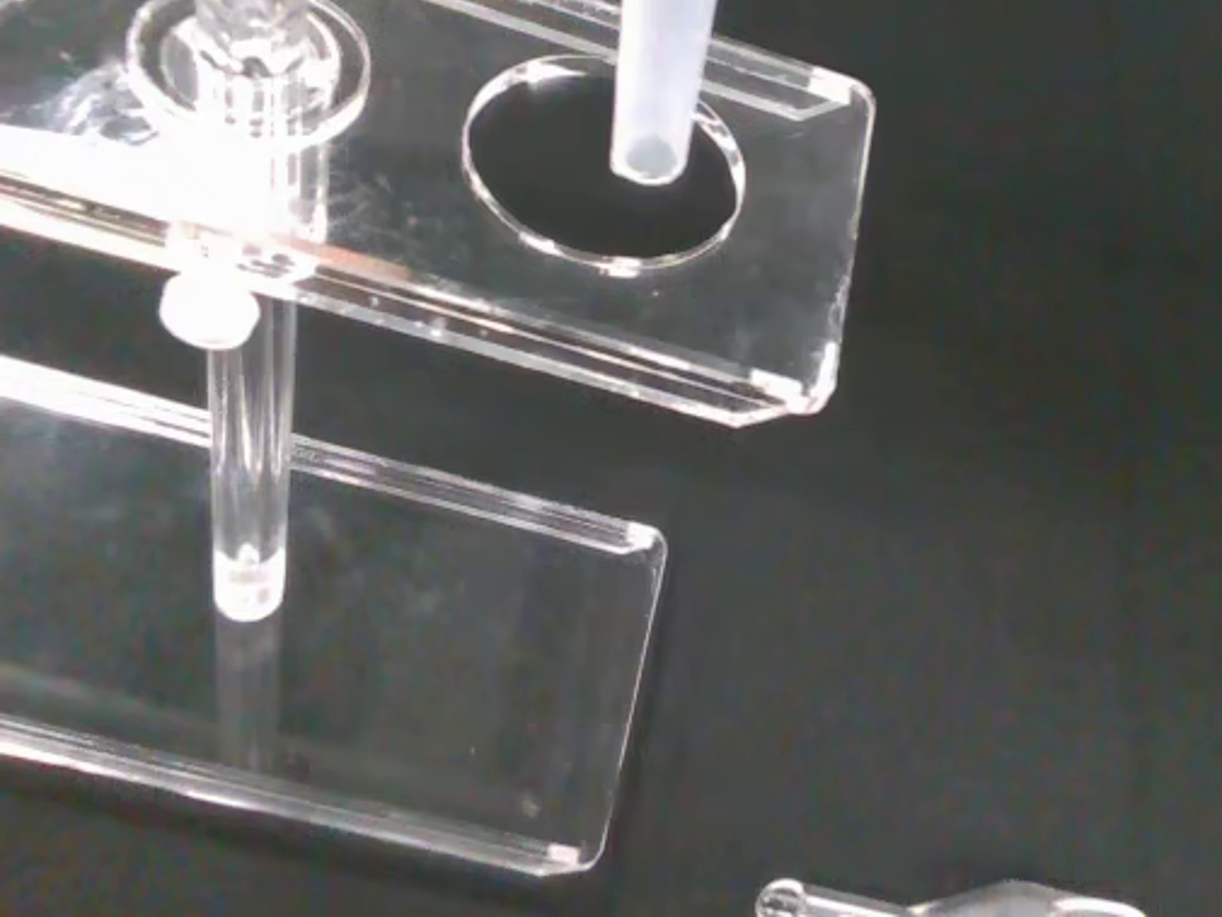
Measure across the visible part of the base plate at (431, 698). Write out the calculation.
True span ≈ 9.8 cm
Edge pixels: (252, 810), (338, 447)
Span in the image = sqrt((338 - 252)^2 + (810 - 447)^2) = 373 px
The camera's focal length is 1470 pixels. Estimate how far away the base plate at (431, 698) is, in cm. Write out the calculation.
Distance = focal length * true span / span in the image = 1470 * 9.8 / 373 = 38.6 cm
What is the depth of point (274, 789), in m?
0.35
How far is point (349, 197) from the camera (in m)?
0.22
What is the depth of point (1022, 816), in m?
0.40
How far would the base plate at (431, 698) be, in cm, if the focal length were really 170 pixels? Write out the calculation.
Distance = focal length * true span / span in the image = 170 * 9.8 / 373 = 4.5 cm
